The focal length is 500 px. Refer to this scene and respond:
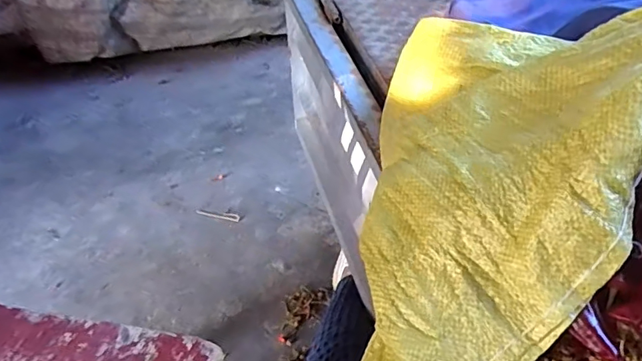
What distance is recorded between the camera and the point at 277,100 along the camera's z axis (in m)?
1.961

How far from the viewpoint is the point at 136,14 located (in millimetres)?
2343

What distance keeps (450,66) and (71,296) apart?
124.6 cm

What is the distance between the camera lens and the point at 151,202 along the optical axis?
165.4 cm

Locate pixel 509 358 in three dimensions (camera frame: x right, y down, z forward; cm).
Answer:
(12.9, 12.2, 32.1)

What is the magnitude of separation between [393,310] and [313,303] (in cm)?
75.8

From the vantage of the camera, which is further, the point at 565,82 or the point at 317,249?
the point at 317,249

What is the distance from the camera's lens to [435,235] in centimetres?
37.2

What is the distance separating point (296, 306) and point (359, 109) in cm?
61.3

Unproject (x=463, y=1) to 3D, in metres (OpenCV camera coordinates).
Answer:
(0.178, -0.221, 0.613)

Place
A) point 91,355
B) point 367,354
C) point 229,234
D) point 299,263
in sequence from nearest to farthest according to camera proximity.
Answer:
point 367,354
point 91,355
point 299,263
point 229,234

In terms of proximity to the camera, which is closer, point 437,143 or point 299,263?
point 437,143

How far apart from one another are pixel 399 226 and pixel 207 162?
54.98 inches

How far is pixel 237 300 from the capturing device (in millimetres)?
1185

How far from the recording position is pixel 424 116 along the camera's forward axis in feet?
1.447

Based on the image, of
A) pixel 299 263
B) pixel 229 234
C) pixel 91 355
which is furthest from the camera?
pixel 229 234

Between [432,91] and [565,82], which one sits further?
[432,91]

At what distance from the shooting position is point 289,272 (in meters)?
1.219

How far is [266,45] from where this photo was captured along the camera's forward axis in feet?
7.570

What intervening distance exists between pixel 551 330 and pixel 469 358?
0.061 metres

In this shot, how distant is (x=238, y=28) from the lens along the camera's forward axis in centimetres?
210.6

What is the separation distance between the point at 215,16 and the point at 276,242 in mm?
1079

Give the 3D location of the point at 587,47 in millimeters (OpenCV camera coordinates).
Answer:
(199, -100, 355)
